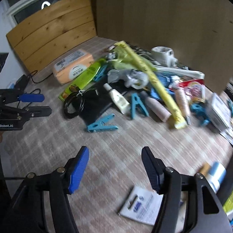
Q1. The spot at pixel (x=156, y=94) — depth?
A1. 19.7 centimetres

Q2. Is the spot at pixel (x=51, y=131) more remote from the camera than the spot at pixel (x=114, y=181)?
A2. Yes

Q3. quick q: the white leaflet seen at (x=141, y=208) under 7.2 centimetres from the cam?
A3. No

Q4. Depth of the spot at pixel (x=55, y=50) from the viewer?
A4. 36.5 centimetres

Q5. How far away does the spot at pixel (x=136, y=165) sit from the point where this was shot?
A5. 16.5 centimetres

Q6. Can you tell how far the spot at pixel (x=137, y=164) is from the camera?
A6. 16.5 centimetres

